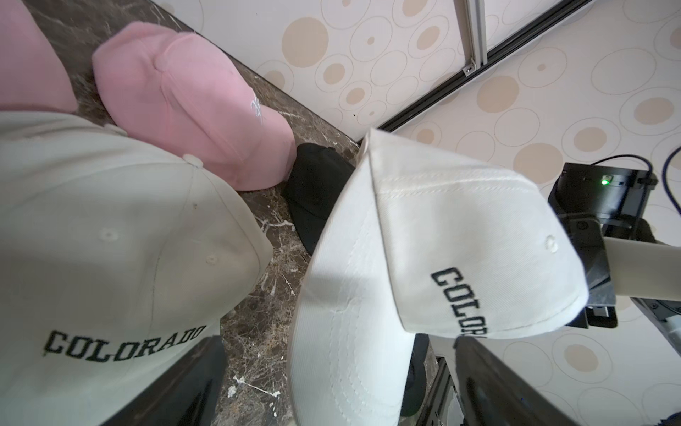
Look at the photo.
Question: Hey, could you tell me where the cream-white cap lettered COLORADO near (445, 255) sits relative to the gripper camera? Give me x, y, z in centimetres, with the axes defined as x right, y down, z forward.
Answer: (5.7, 2.1, 12.6)

